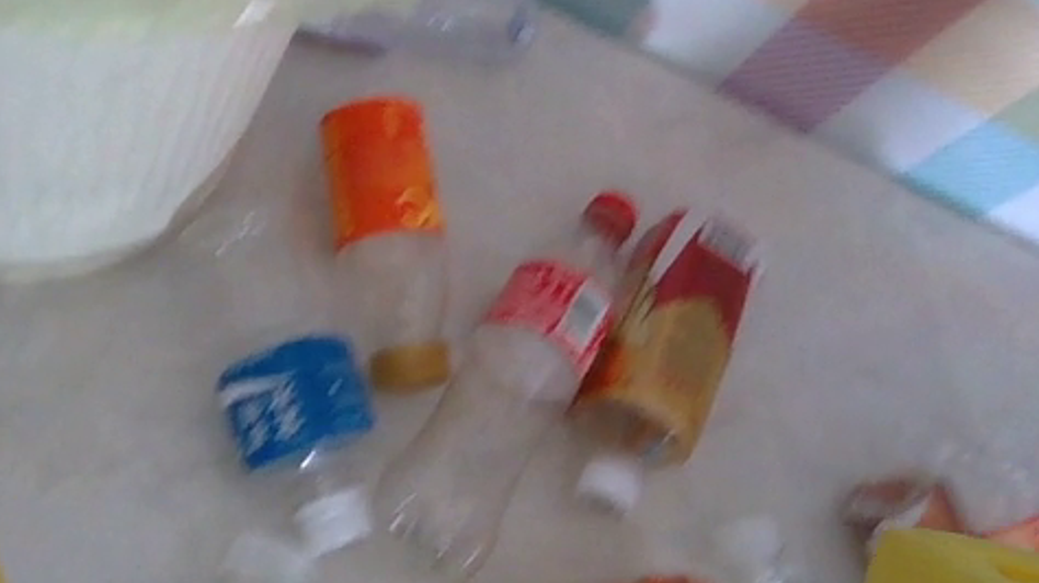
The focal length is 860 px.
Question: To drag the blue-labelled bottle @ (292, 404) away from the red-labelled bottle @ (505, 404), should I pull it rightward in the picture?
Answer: no

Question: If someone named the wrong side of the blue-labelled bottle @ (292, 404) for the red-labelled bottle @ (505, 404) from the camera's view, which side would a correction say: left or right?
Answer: right

